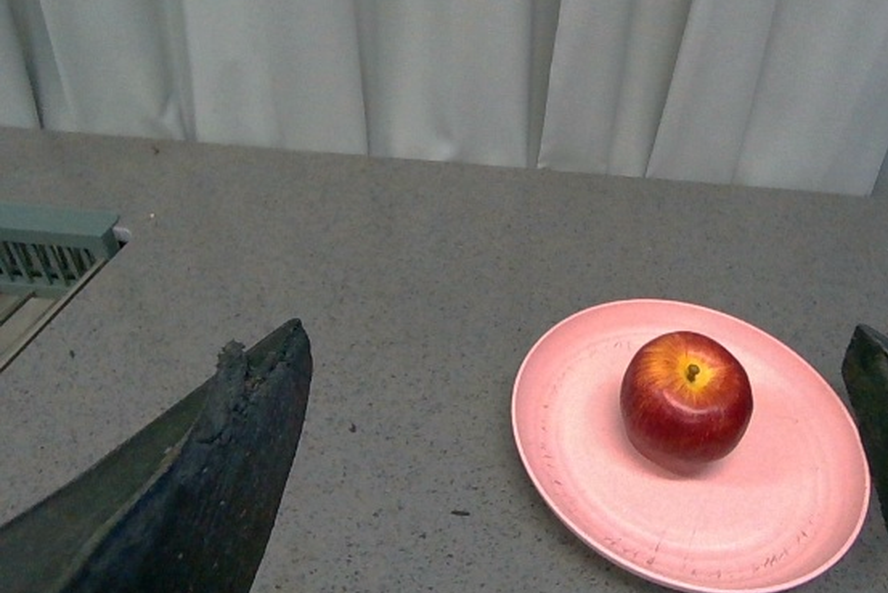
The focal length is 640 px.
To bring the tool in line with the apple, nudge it right.
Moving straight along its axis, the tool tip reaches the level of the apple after 197 mm.
